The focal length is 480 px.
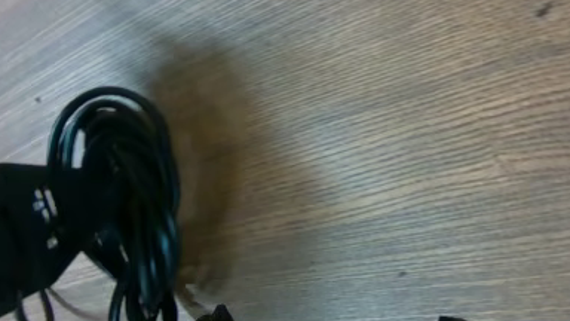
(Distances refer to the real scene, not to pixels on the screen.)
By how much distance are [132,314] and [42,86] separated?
0.183 metres

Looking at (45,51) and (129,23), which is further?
(45,51)

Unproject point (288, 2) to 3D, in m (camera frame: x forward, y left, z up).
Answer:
(0.251, -0.003, 0.082)

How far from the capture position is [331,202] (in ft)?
0.813

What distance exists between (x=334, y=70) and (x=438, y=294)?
0.121 metres

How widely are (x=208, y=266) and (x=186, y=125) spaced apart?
0.280 feet

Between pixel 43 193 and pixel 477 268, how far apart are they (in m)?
0.217

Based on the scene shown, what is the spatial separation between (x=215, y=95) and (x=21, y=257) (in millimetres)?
125

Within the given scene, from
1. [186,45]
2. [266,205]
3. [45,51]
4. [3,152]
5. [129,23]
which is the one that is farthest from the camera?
[3,152]

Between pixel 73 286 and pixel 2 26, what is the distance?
0.653 ft

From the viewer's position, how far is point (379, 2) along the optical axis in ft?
0.743

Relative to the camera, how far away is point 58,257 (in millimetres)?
253

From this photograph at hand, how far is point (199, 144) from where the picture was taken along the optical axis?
29.0 centimetres

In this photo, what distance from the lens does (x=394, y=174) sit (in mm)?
229

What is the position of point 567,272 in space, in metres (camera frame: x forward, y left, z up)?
(0.192, -0.120, -0.048)

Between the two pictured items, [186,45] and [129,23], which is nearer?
[186,45]

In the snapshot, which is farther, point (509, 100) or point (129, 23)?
point (129, 23)

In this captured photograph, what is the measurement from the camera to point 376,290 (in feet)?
0.784

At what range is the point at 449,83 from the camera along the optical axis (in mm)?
212

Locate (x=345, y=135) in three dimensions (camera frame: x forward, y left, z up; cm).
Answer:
(24.1, -3.1, 1.2)

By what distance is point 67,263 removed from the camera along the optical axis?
10.21 inches

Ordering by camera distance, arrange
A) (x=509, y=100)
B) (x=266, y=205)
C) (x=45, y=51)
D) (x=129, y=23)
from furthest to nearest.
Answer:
(x=45, y=51), (x=129, y=23), (x=266, y=205), (x=509, y=100)

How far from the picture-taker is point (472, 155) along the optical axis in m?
0.209
